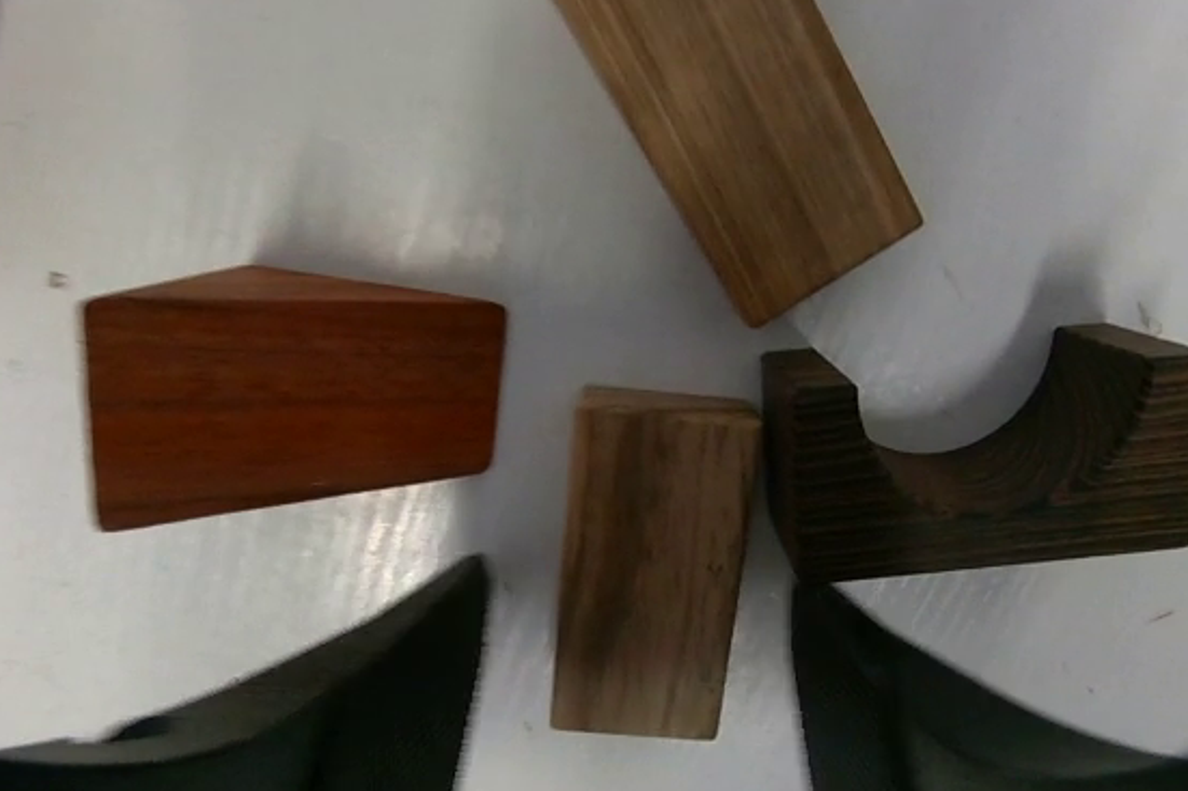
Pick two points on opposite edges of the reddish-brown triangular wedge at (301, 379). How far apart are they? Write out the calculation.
Actual size ≈ 5.8 cm
Edge pixels: (87, 414), (502, 348)
Size in pixels = √((502 − 87)² + (414 − 348)²) = 420 px
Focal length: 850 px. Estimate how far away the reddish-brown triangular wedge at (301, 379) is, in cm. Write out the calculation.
Distance = focal length × actual size / size in pixels = 850 × 5.8 / 420 = 11.7 cm
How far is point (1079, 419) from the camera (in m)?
0.127
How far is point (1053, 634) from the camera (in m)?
0.159
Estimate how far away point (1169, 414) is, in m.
0.115
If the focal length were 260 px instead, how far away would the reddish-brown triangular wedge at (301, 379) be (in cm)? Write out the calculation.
Distance = focal length × actual size / size in pixels = 260 × 5.8 / 420 = 3.6 cm
